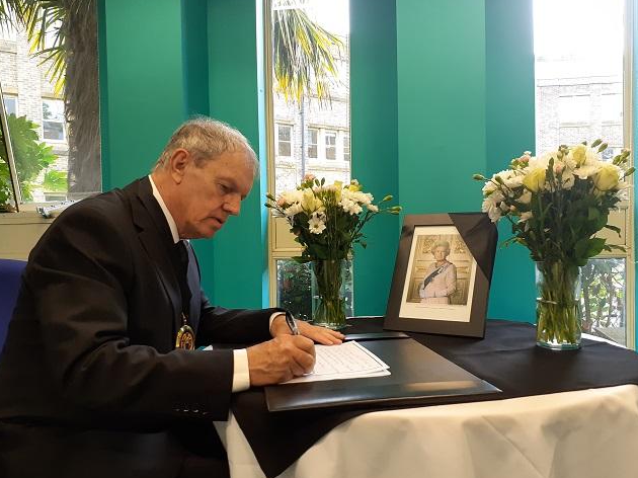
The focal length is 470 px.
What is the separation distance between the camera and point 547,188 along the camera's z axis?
112cm

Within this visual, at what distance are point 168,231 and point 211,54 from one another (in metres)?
1.57

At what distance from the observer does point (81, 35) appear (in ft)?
8.89

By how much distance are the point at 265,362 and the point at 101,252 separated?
1.35 ft

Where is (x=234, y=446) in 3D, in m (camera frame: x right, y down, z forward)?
(-0.16, 0.39, 0.90)

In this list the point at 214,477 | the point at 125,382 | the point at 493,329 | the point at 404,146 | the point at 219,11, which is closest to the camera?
the point at 125,382

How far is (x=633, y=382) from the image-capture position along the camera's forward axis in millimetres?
926

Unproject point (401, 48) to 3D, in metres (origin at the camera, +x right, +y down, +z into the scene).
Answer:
(0.36, -0.83, 2.03)

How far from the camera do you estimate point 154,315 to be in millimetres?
1074

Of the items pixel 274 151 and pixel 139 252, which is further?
pixel 274 151

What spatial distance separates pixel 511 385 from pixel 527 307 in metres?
1.36

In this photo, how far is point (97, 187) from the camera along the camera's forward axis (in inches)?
108

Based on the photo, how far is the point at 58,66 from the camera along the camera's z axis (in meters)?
2.77

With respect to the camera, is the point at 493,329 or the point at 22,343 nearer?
the point at 22,343

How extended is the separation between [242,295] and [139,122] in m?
0.98

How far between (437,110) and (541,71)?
0.84 metres

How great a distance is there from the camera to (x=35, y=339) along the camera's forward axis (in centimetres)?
105

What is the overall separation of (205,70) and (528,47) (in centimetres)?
161

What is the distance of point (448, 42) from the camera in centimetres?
201

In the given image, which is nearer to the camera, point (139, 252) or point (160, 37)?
point (139, 252)

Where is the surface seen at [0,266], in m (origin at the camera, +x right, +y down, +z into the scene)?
(-0.91, 0.08, 1.36)

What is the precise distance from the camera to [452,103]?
2.01 m

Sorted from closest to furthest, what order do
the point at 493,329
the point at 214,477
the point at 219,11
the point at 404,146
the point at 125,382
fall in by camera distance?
1. the point at 125,382
2. the point at 214,477
3. the point at 493,329
4. the point at 404,146
5. the point at 219,11
